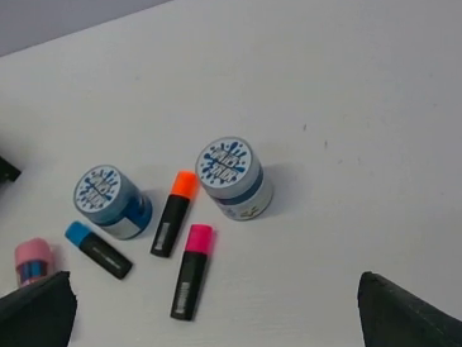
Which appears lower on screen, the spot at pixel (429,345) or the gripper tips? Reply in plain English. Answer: The spot at pixel (429,345) is lower in the image.
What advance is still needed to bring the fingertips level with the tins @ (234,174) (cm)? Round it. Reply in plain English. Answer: The tins lie ahead of the gripper tips, along the gripper axis, by 27 cm.
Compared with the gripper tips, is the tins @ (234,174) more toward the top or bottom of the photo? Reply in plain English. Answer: The tins @ (234,174) is closer to the top edge than the gripper tips.
